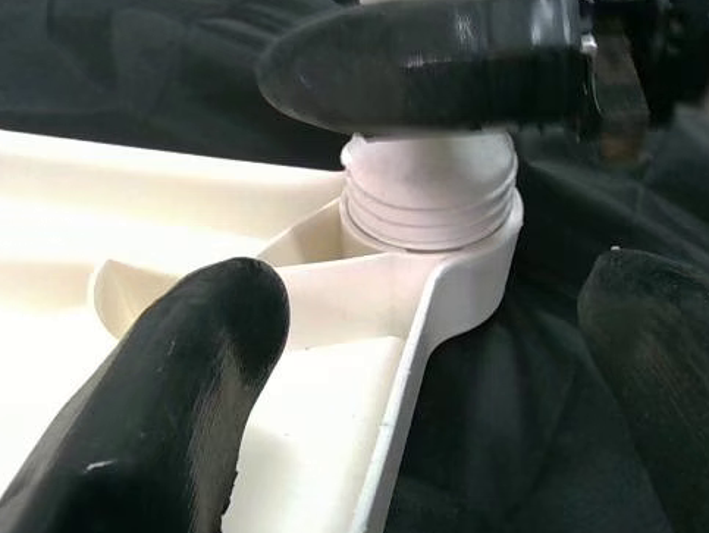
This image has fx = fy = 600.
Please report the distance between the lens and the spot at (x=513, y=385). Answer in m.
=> 0.184 metres.
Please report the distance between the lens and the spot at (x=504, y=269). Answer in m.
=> 0.187 metres.
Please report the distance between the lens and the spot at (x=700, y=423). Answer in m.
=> 0.067 metres.
